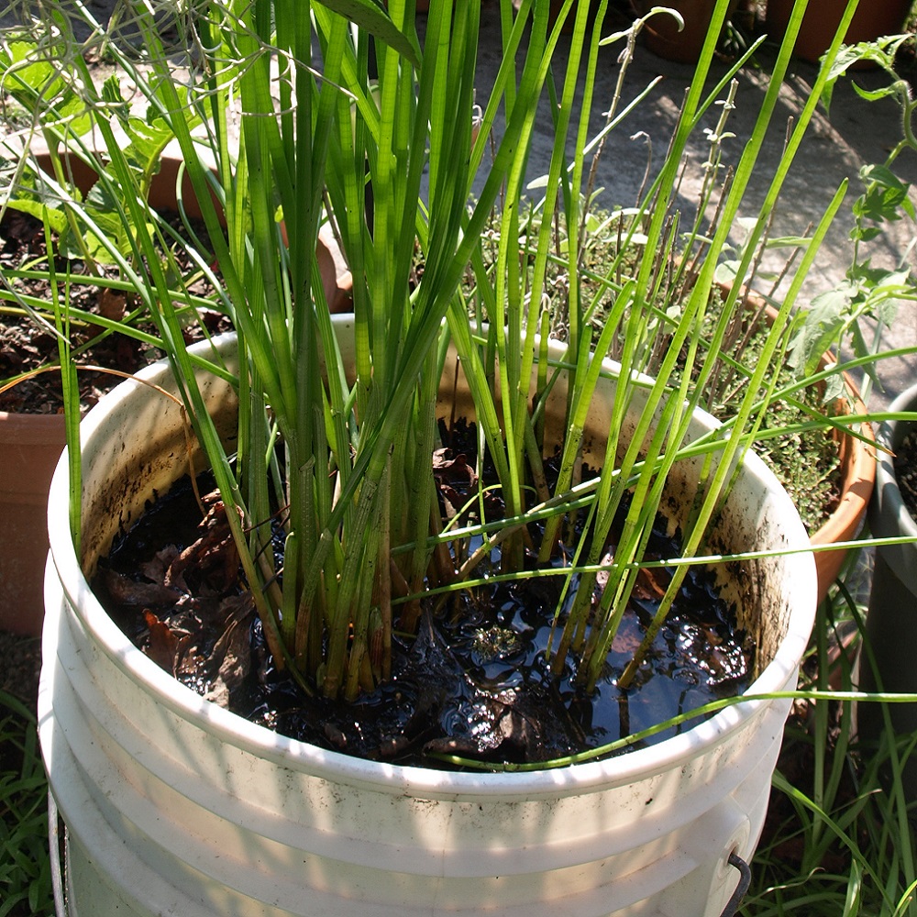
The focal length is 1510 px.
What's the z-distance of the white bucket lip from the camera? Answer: 548 millimetres
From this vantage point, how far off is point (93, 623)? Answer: 585 millimetres
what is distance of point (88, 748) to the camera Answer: 621 millimetres
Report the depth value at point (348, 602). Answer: 651 millimetres
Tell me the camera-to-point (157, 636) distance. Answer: 698 millimetres
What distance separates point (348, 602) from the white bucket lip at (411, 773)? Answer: 119 millimetres
